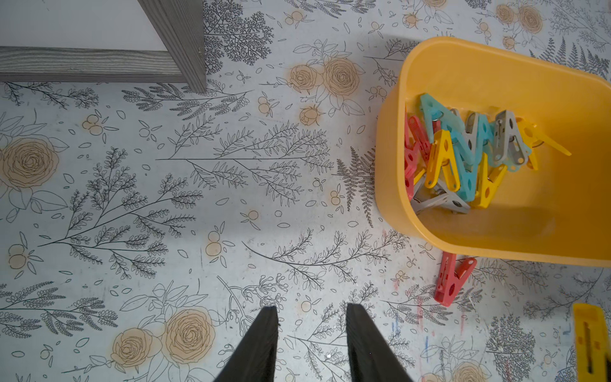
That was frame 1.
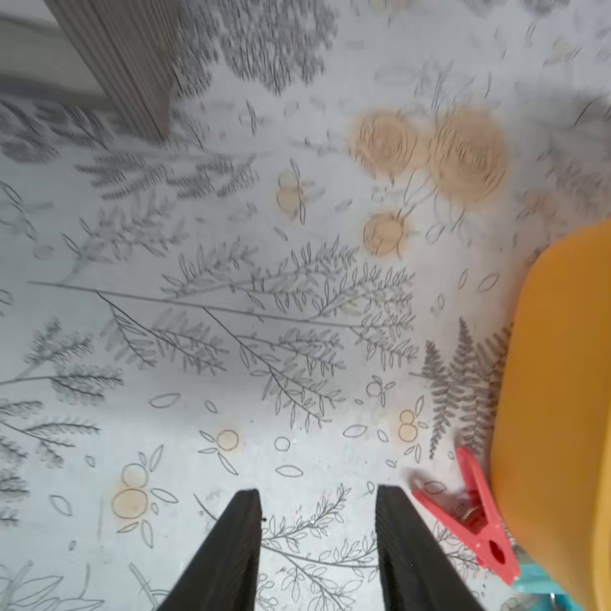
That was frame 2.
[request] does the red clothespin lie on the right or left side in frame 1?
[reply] right
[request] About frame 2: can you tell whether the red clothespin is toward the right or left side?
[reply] right
